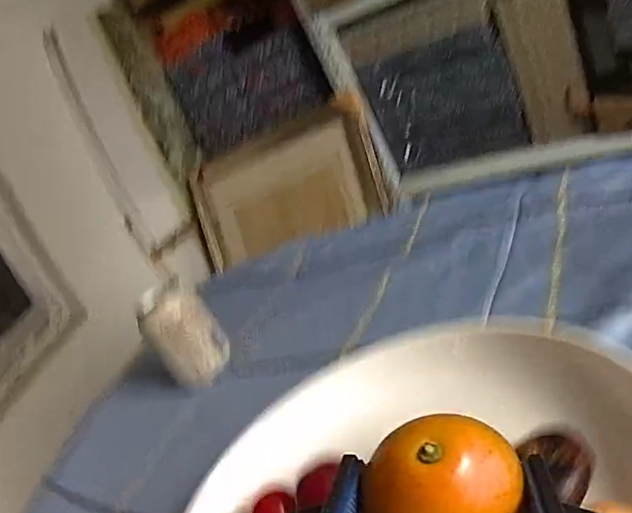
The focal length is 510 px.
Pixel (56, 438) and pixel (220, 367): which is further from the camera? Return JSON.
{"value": "pixel (56, 438)"}
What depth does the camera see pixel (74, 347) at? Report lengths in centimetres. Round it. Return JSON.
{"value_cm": 129}
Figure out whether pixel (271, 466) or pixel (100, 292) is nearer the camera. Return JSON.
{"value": "pixel (271, 466)"}
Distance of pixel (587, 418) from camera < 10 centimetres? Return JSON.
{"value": false}
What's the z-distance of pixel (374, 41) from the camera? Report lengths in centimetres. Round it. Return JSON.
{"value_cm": 124}
